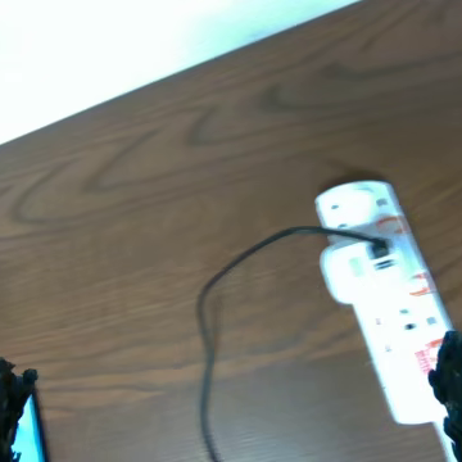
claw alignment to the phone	188 mm left; 306 mm down
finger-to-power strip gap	271 mm
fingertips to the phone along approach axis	224 mm
